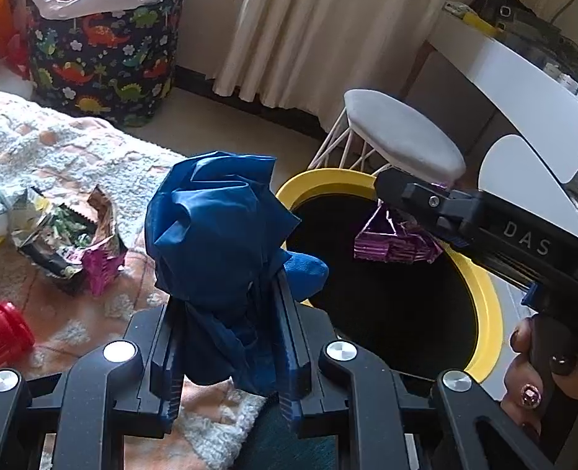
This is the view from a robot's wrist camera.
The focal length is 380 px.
Is the dinosaur-print hamper seen at x=108, y=56 or is the yellow-rimmed bin seen at x=484, y=292 the farther one from the camera?
dinosaur-print hamper
Is the crumpled blue plastic bag seen at x=217, y=236 or is the spot at pixel x=355, y=140 the farther one from the camera?
spot at pixel x=355, y=140
Is the open snack packet seen at x=71, y=239 or is the white stool seen at x=403, y=136 the farther one from the camera?
white stool
Is the spot at pixel x=391, y=59 or is the spot at pixel x=385, y=188 the farther one from the camera?
spot at pixel x=391, y=59
Is the spot at pixel x=456, y=254 or is the spot at pixel x=270, y=415 the farther one from the camera?
spot at pixel x=456, y=254
